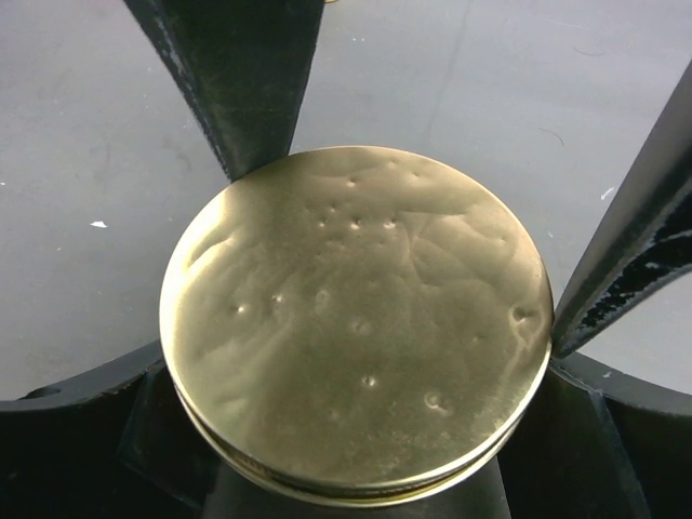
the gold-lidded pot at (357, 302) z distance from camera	8.5cm.
